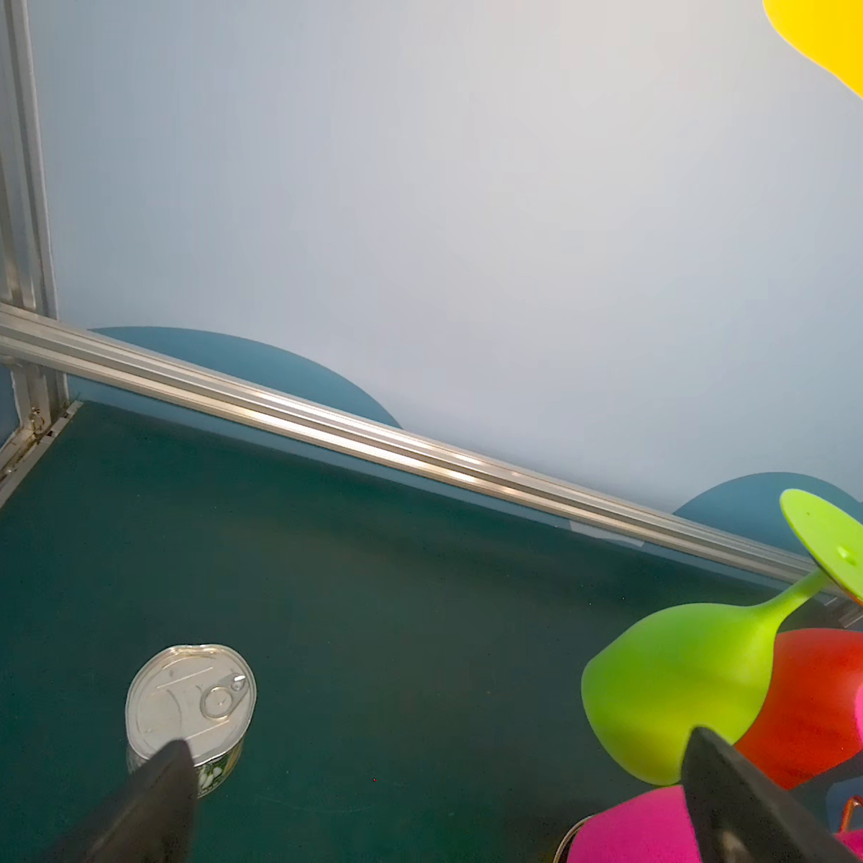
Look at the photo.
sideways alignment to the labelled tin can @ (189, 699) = left 15.0 cm
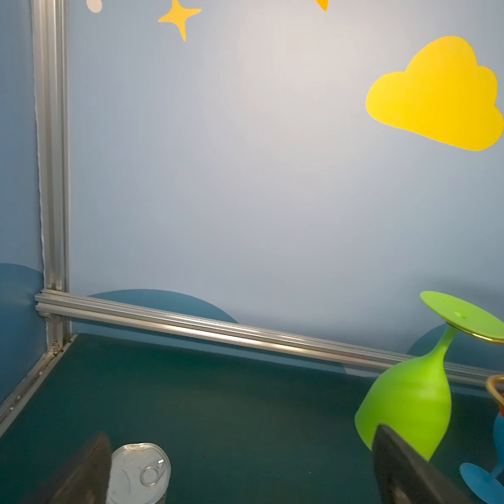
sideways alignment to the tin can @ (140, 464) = left 11.0 cm
